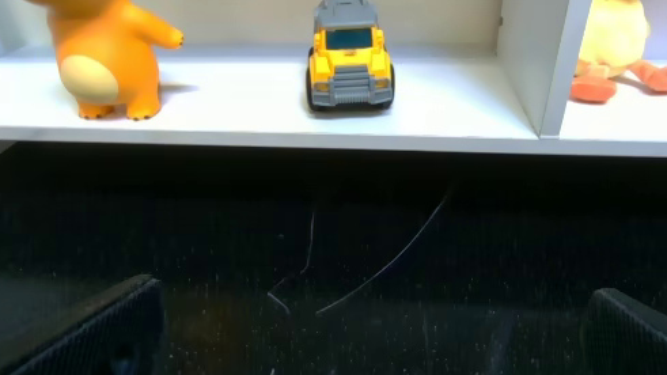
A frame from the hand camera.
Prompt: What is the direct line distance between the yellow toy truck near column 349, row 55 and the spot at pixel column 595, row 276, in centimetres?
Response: About 22.8 centimetres.

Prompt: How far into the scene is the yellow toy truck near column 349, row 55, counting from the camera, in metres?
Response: Depth: 0.299 metres.

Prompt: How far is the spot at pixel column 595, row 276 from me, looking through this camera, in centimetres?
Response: 29.7 centimetres, roughly.

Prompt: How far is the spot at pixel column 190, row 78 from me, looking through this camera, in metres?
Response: Approximately 0.399 metres.

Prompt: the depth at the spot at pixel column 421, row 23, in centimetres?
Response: It's about 43.8 centimetres away.

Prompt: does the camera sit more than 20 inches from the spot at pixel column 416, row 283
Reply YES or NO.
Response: NO.

